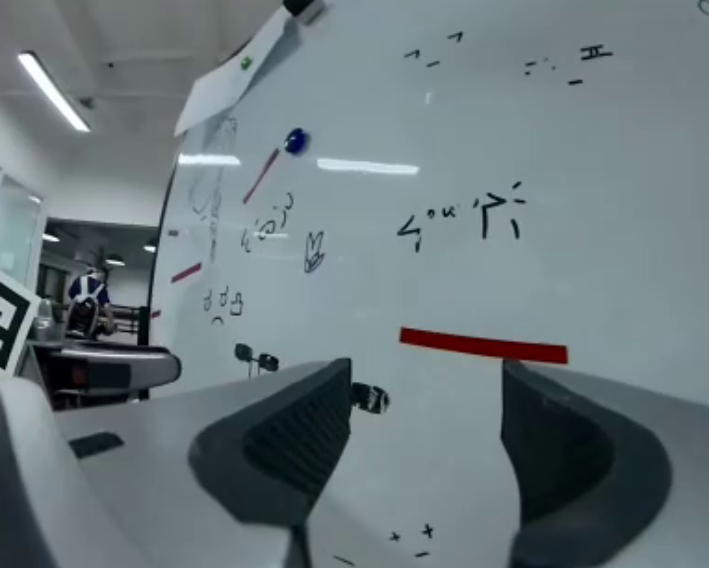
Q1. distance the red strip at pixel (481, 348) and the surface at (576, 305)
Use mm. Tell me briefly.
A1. Close to 61 mm.

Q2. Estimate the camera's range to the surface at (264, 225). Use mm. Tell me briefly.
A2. 310 mm, roughly.

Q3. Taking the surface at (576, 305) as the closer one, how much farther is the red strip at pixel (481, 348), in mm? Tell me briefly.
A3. Depth difference is 33 mm.

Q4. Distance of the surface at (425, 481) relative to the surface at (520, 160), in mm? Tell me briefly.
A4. Around 225 mm, point to point.

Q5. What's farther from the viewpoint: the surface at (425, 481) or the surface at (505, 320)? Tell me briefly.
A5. The surface at (425, 481) is the more distant one.

